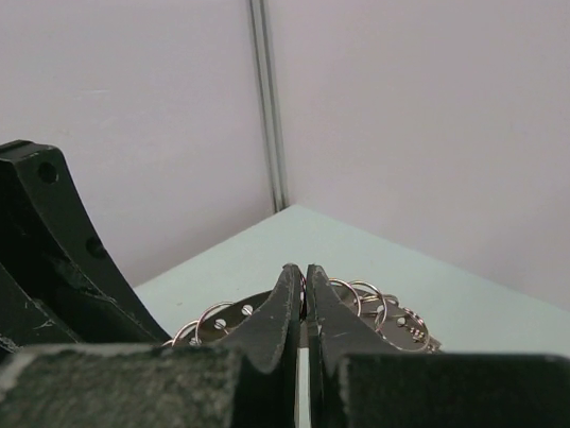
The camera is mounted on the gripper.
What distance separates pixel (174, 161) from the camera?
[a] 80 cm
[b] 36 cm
[a]

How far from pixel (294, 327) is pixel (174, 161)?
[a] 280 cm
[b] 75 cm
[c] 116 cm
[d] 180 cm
[b]

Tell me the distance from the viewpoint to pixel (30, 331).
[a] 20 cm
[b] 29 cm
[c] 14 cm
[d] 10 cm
[c]

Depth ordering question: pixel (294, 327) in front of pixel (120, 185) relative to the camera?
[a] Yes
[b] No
[a]

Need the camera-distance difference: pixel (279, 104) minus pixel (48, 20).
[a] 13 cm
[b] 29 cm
[b]

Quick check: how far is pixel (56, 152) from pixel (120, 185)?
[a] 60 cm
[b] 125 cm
[a]

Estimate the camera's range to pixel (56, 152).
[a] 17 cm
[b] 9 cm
[a]

